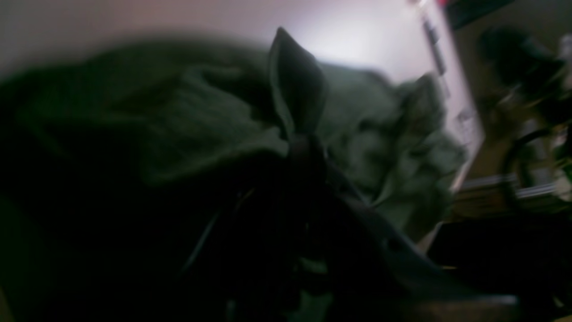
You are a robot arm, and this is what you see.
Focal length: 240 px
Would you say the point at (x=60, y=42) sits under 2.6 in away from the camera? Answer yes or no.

no

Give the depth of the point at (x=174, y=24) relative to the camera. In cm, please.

13.7 cm.

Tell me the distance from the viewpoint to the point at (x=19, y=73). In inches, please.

3.6 in or so.

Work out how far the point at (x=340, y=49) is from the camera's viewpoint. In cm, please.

27.5 cm from the camera.

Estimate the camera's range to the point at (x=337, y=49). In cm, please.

The depth is 27.0 cm.

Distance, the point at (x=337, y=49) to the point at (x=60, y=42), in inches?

My estimate is 9.4 in.

